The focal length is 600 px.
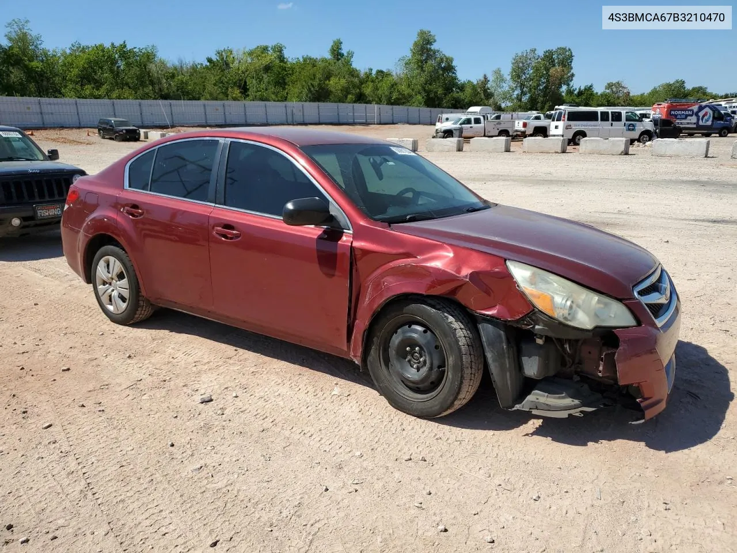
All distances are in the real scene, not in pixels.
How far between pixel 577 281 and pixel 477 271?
0.52 m

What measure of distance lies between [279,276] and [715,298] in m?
4.35

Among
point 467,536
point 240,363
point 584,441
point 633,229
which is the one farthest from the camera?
point 633,229

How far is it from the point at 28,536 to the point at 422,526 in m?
1.75

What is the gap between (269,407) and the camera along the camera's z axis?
3.82m

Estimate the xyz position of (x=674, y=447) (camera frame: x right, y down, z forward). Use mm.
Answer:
(1681, 941, 3303)

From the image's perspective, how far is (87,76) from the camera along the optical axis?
247 ft

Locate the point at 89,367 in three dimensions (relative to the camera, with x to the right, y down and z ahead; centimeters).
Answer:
(-207, 67, 445)

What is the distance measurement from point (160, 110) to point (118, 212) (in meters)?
51.7

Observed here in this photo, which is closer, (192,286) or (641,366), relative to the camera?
(641,366)

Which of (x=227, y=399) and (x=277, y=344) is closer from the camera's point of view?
(x=227, y=399)

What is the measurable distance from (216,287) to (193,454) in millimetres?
1408

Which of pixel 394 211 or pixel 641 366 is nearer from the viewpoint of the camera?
pixel 641 366

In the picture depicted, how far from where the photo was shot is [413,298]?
347cm

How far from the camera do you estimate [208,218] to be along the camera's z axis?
14.2ft

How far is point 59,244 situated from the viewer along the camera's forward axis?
9.10m

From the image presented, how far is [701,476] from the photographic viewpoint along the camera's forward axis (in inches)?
120

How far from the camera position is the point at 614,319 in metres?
3.10

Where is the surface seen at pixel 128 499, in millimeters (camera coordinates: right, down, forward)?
(-1160, 1076, 2900)

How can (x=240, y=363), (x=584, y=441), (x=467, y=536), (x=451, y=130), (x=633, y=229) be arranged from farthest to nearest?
(x=451, y=130)
(x=633, y=229)
(x=240, y=363)
(x=584, y=441)
(x=467, y=536)

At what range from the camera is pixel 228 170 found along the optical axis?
4.38 m

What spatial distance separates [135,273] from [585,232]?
11.5 ft

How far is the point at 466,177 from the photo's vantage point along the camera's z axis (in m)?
17.0
